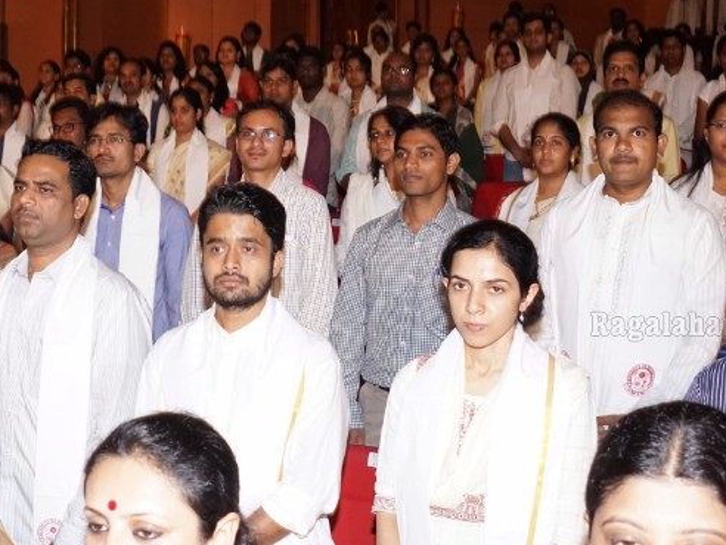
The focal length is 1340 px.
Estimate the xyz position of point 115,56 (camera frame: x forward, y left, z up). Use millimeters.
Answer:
(10655, 1978, 1730)

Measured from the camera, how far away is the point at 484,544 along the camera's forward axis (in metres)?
2.73

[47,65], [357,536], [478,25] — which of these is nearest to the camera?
[357,536]

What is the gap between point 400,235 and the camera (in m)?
4.25

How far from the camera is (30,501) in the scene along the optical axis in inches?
134

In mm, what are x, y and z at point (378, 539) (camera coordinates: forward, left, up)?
(2879, -32, -568)

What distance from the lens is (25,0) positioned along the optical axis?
1417 centimetres

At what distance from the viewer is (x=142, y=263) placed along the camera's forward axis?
197 inches

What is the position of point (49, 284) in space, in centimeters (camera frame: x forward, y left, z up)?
(353, 84, -3)

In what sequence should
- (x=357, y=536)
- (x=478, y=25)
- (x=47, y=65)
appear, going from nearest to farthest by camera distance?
(x=357, y=536)
(x=47, y=65)
(x=478, y=25)

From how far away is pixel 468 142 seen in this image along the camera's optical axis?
8486mm

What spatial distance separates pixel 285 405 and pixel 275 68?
4530 millimetres

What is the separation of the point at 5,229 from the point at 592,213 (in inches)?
130

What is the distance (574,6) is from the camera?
2076 cm

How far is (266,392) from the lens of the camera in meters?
2.93

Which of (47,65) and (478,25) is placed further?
(478,25)

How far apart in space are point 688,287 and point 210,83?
6224mm

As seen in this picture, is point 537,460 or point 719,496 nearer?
point 719,496

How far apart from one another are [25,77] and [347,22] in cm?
536

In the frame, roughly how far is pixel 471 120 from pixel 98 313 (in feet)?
20.7

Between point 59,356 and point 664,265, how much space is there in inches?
68.0

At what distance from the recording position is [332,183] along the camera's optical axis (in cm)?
913
